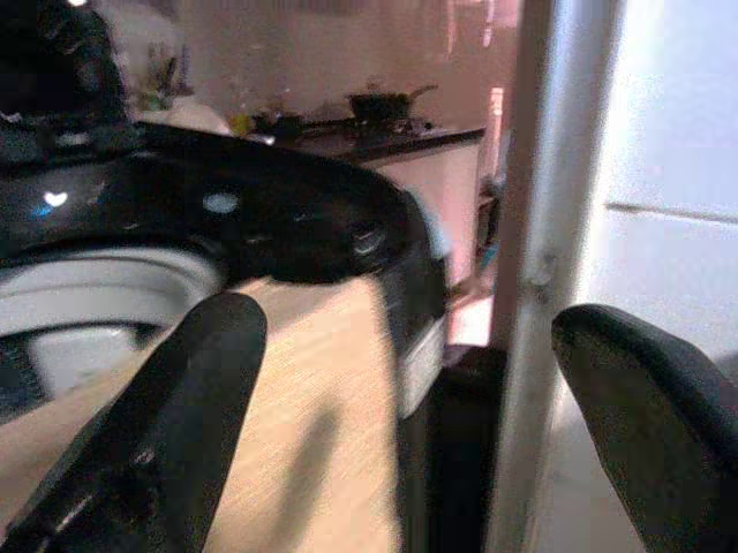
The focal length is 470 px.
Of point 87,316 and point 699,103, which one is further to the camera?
point 87,316

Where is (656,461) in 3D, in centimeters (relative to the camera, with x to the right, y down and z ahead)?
(4.3, 2.8, 7.0)

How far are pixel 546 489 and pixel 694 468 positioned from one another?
445mm

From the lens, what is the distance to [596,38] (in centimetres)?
30.3

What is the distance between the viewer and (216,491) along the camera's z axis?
7.6 centimetres

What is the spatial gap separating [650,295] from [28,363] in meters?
0.649

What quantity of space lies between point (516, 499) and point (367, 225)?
0.334 meters

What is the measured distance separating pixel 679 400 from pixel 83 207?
530 millimetres

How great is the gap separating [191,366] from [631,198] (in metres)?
0.337

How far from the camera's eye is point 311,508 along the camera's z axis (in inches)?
8.53

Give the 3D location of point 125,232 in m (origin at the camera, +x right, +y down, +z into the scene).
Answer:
(-0.261, -0.047, 0.493)

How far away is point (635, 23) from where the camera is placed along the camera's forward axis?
293mm

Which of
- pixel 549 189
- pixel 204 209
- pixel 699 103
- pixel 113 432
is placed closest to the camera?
pixel 113 432

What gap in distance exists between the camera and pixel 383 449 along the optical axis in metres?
0.269

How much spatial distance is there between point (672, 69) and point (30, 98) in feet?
1.671

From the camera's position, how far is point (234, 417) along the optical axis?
3.33 inches

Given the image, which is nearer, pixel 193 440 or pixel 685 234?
pixel 193 440

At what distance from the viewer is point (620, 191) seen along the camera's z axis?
0.328m

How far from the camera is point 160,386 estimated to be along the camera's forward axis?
66 mm

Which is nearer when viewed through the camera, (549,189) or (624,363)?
(624,363)

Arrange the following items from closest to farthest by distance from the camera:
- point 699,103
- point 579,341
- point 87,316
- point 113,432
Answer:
point 113,432
point 579,341
point 699,103
point 87,316

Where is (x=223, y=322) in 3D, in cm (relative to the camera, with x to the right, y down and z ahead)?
(-2.7, 0.8, 8.5)

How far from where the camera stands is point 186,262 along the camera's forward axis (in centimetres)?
47.9
